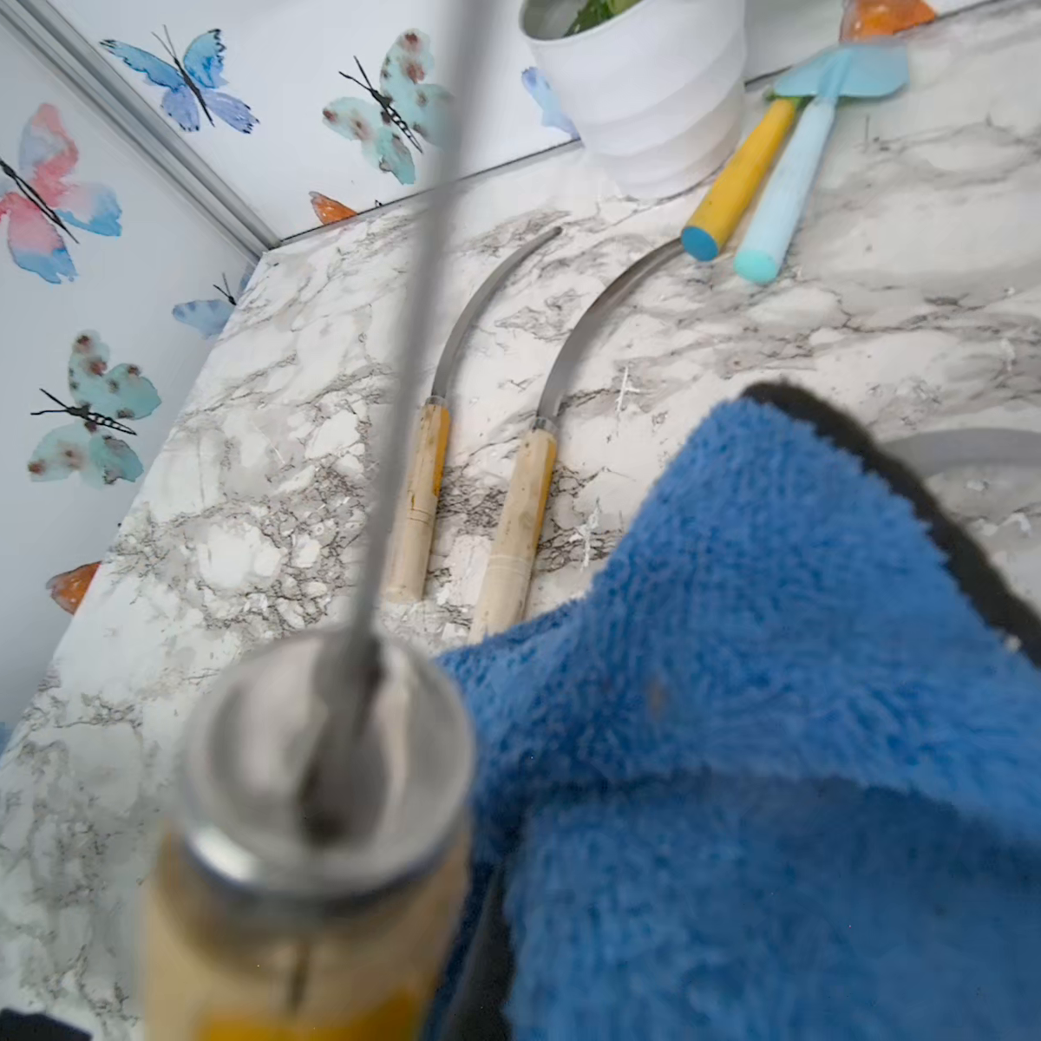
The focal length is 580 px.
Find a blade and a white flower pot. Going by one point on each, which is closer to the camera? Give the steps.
Blade: pixel (670, 247), depth ≈ 36.8 cm
White flower pot: pixel (646, 77), depth ≈ 31.5 cm
Comparison: 31.5 < 36.8
Closer: white flower pot
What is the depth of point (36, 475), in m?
0.554
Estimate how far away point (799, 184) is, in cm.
32.1
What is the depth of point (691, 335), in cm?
33.7
